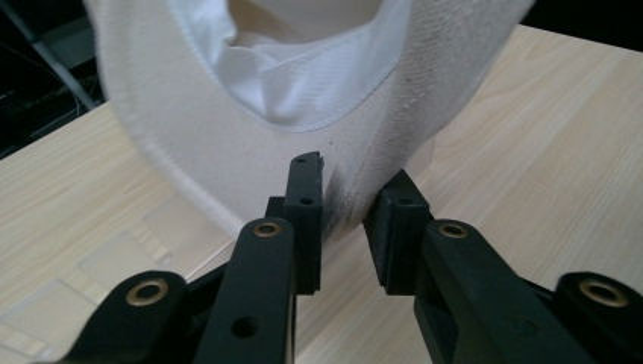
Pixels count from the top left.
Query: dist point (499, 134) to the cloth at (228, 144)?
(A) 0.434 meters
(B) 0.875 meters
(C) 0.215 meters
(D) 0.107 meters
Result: C
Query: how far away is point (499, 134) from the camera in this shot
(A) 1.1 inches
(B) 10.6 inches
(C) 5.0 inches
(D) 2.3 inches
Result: B
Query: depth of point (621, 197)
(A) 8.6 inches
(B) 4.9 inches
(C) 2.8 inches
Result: A
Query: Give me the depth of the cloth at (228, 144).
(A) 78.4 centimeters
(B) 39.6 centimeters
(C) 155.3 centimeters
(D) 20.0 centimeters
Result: D
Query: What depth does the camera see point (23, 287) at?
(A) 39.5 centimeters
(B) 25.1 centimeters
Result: B
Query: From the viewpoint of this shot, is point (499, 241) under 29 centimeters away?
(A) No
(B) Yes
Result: B
